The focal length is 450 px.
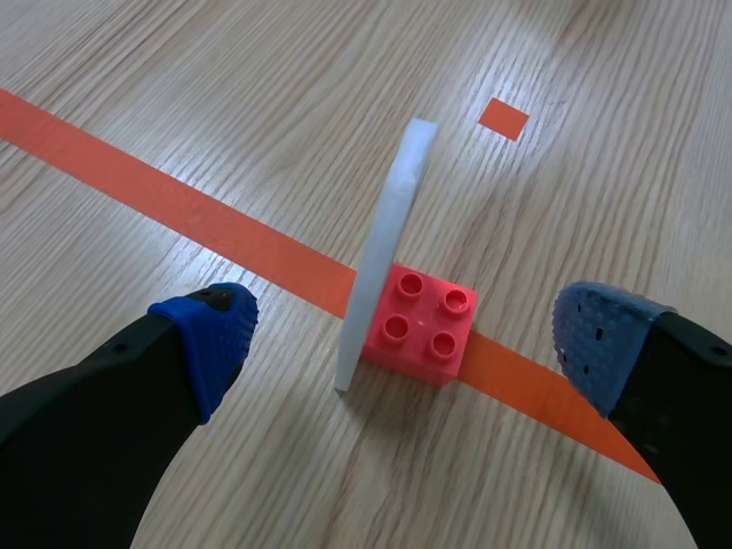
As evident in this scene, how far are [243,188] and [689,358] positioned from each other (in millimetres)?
162

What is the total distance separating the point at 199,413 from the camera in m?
0.102

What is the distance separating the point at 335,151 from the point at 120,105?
0.098m

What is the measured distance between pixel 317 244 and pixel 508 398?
0.092 m

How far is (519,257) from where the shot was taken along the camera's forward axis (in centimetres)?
18.3

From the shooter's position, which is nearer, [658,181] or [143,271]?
[143,271]

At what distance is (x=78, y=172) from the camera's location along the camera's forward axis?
0.600ft

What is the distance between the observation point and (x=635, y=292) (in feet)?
0.594

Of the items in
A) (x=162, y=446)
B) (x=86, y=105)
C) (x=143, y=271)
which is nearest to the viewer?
(x=162, y=446)

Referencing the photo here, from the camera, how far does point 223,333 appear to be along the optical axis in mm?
104

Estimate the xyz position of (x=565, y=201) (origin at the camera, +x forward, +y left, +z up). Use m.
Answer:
(0.195, -0.085, 0.036)

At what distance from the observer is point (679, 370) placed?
0.080 meters

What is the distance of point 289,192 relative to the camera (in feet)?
0.612

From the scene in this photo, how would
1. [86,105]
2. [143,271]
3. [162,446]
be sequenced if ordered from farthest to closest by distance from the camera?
[86,105]
[143,271]
[162,446]

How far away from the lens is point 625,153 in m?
0.208

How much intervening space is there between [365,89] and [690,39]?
0.184 meters

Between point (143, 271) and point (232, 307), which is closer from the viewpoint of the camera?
point (232, 307)

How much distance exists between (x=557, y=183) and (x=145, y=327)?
177mm

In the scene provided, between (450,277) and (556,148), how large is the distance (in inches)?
3.39

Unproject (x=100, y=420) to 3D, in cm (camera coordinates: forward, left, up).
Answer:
(7.2, 4.4, -2.2)

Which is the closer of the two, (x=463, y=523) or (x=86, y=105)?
(x=463, y=523)

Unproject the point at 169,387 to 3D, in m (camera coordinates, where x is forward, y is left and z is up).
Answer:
(0.090, 0.040, -0.021)

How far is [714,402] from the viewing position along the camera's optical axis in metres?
0.074
